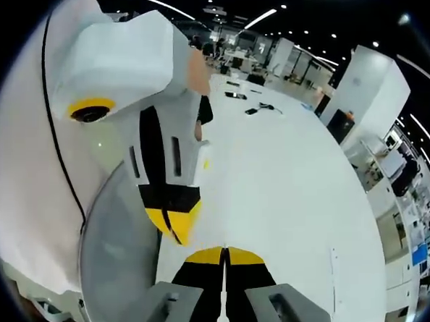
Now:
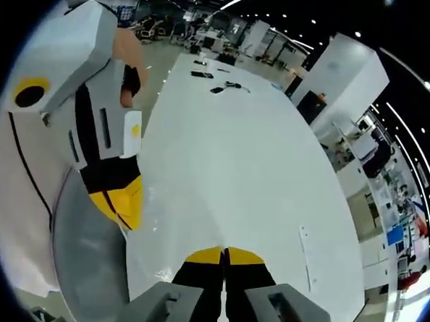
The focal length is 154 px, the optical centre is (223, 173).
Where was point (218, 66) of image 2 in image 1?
[251, 87]
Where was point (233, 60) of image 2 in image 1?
[262, 80]
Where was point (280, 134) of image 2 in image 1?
[313, 155]
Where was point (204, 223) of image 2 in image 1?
[239, 241]
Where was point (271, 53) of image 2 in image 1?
[298, 72]
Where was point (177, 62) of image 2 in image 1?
[210, 83]
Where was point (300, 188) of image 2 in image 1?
[332, 209]
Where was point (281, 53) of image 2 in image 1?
[307, 71]
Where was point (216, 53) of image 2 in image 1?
[246, 74]
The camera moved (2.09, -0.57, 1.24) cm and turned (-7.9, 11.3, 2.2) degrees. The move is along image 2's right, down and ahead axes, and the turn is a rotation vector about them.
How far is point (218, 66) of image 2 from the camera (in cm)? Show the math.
Same point in image 1: (251, 87)
Lens distortion: too large to triangulate
Depth by eye ≈ 118.7 cm
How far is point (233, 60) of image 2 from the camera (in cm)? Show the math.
Same point in image 1: (262, 80)
Lens distortion: too large to triangulate
Depth by eye ≈ 366.9 cm
